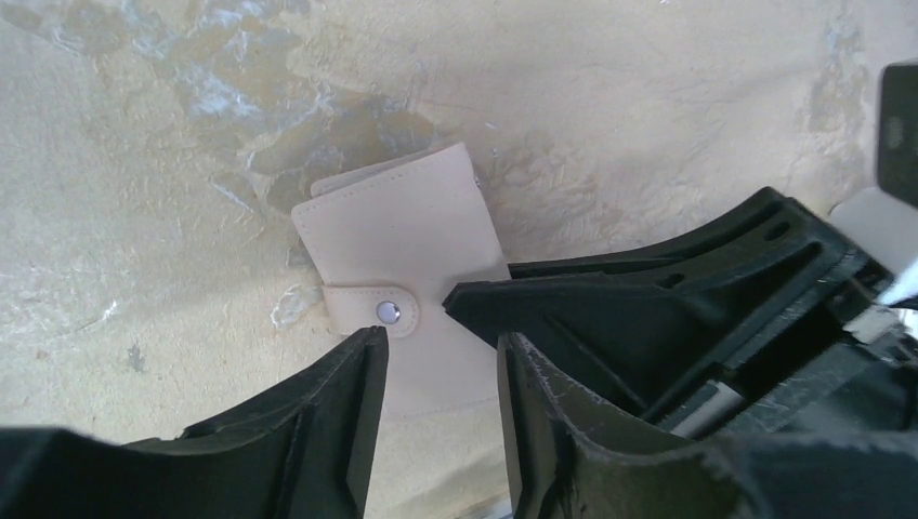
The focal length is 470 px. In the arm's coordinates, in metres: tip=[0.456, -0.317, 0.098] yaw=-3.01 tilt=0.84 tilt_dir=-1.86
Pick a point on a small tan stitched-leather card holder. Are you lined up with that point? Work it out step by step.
Small tan stitched-leather card holder: at (394, 243)
Spot straight below the gripper: (400, 312)
Offset right in the image ≈ -0.003 m
Offset up in the image ≈ 0.028 m
Image right, in the arm's axes = (cos(yaw), sin(yaw)) = (cos(-3.01), sin(-3.01)) = (-0.991, -0.131)
Image up, in the arm's axes = (-sin(yaw), cos(yaw)) = (0.131, -0.991)
Move = offset right · image right + offset up · image up = -0.003 · (-0.991, -0.131) + 0.028 · (0.131, -0.991) = (0.007, -0.027) m
Goal = tip + move = (0.456, -0.317) + (0.007, -0.027) = (0.463, -0.344) m
Length of the move = √(0.007² + (-0.027)²) = 0.028 m
Lined up (within 0.02 m)? 0.028 ≥ 0.02, so no
